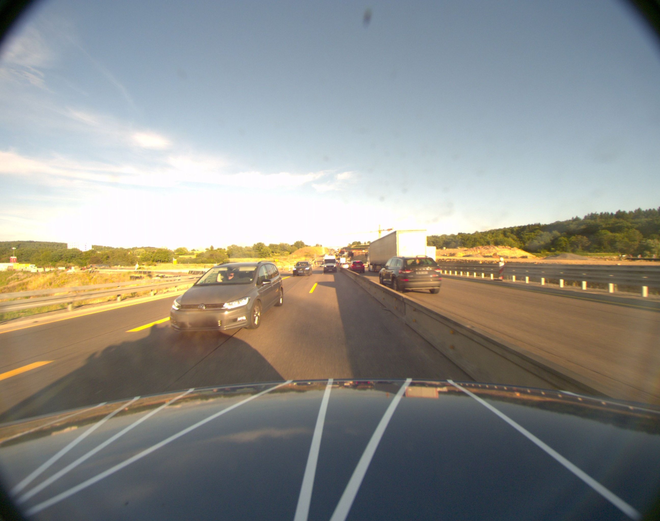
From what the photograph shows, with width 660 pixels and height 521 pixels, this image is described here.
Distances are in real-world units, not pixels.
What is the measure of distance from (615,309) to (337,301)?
27.9 ft

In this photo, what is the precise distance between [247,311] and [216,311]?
62cm

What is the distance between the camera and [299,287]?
597 inches

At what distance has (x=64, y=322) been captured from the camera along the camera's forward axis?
24.8 ft

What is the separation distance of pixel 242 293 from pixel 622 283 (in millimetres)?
13434

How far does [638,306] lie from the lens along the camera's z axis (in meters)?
7.03

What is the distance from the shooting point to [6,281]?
6883 centimetres

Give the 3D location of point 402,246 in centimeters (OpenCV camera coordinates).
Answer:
(545, -128, 1770)

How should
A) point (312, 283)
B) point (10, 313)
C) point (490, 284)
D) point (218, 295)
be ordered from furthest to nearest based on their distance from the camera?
point (312, 283)
point (490, 284)
point (10, 313)
point (218, 295)

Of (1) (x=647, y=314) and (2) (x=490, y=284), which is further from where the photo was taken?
(2) (x=490, y=284)

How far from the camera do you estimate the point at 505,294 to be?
976 centimetres

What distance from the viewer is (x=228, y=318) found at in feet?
15.4

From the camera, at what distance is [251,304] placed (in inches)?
210

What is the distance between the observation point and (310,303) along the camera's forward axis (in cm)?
936

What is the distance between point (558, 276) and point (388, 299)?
33.1 feet

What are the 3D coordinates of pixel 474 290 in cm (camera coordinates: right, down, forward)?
(701, 134, 1135)

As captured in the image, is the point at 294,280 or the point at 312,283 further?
the point at 294,280

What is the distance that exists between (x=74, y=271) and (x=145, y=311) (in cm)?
8959

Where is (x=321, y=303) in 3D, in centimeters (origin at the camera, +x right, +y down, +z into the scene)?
(-39, 159, 912)

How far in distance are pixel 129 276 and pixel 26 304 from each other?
60.3 m

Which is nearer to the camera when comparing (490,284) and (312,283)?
(490,284)

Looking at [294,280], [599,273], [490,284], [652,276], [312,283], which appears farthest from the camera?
[294,280]

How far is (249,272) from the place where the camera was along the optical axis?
20.8ft
